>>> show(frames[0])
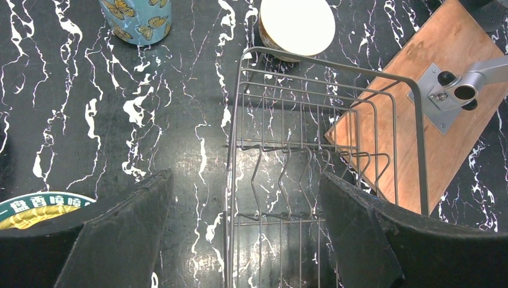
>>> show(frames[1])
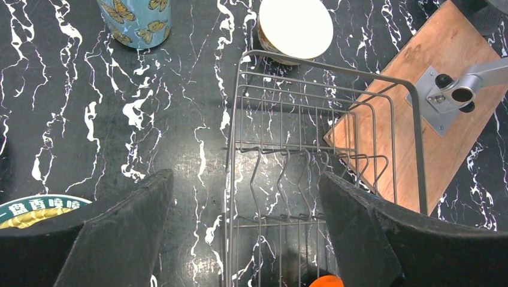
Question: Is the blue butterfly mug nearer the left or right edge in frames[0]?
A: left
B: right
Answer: A

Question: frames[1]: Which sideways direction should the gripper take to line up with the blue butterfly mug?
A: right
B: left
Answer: B

